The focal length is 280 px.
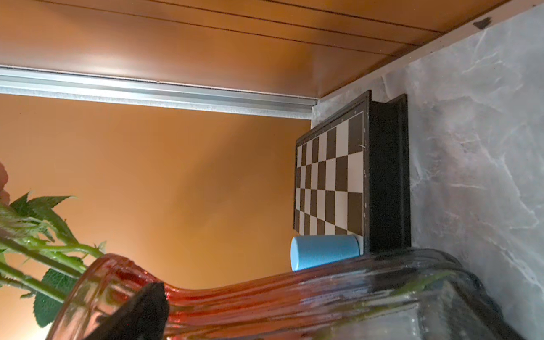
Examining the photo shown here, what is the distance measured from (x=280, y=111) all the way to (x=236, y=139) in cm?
11.7

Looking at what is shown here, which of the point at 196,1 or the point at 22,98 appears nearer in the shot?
the point at 196,1

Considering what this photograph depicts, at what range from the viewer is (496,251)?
157 millimetres

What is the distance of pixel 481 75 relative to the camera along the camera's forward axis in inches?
6.43

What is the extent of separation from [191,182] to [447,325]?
594 millimetres

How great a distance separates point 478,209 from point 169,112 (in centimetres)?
59.2

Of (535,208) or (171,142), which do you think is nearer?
(535,208)

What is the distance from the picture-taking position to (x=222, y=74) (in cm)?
46.4

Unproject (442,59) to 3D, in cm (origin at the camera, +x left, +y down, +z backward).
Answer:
(-13.2, -8.0, -19.9)

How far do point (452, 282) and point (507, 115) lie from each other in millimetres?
115

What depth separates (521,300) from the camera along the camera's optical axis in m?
0.143

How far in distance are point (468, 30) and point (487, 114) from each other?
0.071 metres

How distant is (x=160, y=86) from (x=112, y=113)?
11.9cm

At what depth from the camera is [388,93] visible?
0.278 metres

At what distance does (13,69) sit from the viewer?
0.549 meters

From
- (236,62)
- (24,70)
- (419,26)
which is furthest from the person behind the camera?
(24,70)

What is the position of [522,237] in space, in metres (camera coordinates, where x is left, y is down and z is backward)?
(-0.134, 0.033, -0.141)

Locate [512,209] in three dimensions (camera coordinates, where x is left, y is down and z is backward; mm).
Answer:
(-134, 20, -146)

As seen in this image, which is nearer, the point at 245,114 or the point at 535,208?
the point at 535,208

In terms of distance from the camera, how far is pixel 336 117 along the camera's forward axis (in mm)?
330

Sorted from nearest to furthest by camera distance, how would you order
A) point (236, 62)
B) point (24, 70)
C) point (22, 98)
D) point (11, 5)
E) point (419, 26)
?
point (419, 26), point (11, 5), point (236, 62), point (24, 70), point (22, 98)

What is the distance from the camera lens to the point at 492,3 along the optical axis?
170mm

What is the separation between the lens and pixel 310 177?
43.7 centimetres
